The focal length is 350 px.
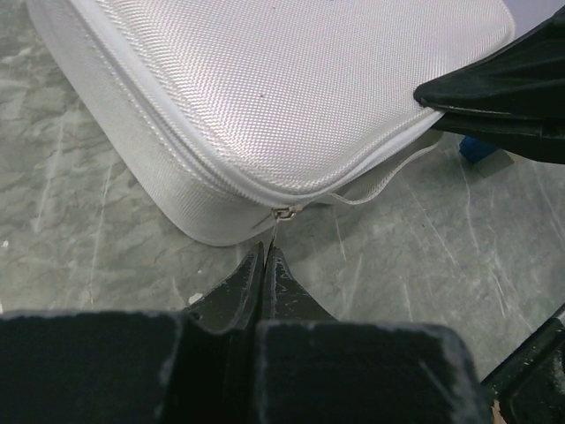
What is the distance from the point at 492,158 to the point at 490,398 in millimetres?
209

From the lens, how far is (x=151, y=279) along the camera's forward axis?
0.188 meters

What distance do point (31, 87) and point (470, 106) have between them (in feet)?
0.810

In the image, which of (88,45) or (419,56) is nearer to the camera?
(88,45)

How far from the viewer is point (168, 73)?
0.416 feet

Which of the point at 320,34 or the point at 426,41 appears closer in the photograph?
the point at 320,34

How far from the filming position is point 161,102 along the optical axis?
0.405 feet

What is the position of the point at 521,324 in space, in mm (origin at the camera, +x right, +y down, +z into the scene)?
(201, 92, 286)

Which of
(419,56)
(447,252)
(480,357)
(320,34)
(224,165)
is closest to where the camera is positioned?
(224,165)

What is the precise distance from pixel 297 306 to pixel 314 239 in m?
0.154

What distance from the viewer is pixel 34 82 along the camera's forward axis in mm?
203

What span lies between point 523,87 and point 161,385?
195 mm

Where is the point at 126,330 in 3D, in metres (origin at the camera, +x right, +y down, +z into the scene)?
(-0.015, 0.011, 0.033)

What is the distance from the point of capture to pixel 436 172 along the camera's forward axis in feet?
1.038

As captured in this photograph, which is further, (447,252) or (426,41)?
(447,252)

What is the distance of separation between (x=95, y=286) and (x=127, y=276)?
0.016m

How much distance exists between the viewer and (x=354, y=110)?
0.502ft

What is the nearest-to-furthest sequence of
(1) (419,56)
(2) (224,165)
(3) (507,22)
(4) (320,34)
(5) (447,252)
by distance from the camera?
(2) (224,165), (4) (320,34), (1) (419,56), (3) (507,22), (5) (447,252)

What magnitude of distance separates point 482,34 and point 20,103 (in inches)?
11.00

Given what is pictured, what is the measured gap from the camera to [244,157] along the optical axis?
123 millimetres

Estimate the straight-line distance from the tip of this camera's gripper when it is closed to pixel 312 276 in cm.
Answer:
8.5

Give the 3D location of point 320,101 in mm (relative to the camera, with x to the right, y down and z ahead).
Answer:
(17, -48, 147)

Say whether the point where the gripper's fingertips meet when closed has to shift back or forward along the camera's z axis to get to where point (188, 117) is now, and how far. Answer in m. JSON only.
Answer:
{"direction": "back", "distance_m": 0.027}

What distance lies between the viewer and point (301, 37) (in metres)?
0.159

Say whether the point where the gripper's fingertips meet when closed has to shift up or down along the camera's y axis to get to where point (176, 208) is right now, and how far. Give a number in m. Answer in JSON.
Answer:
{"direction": "up", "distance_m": 0.021}

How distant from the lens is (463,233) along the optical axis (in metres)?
0.300

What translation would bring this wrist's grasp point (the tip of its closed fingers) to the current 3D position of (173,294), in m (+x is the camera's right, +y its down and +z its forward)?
(-0.053, 0.026, 0.040)
